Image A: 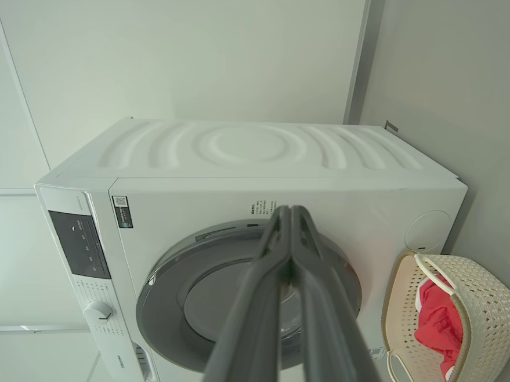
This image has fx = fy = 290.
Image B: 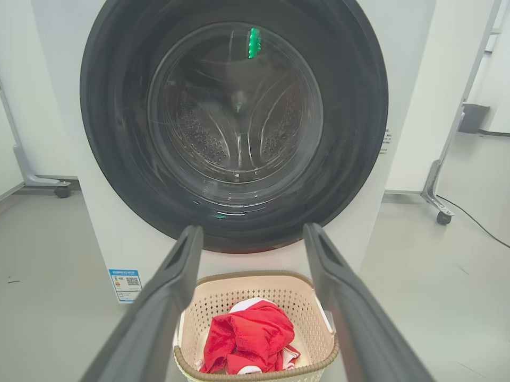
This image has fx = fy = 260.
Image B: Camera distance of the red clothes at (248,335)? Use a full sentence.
Measured from the camera, the red clothes at (248,335) is 44 centimeters away.
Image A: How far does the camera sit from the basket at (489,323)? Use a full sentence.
Measured from the camera, the basket at (489,323) is 36 centimeters away.
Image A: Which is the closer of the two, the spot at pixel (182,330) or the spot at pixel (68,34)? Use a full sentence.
Of the spot at pixel (182,330) and the spot at pixel (68,34), nearest the camera position is the spot at pixel (182,330).
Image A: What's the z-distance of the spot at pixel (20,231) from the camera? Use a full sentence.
Relative to the camera, the spot at pixel (20,231) sits at a depth of 121 centimeters.
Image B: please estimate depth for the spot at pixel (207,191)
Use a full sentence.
The camera is separated from the spot at pixel (207,191) by 49 centimeters.
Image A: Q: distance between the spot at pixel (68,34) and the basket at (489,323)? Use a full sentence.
The direct distance between the spot at pixel (68,34) and the basket at (489,323) works out to 130 centimeters.
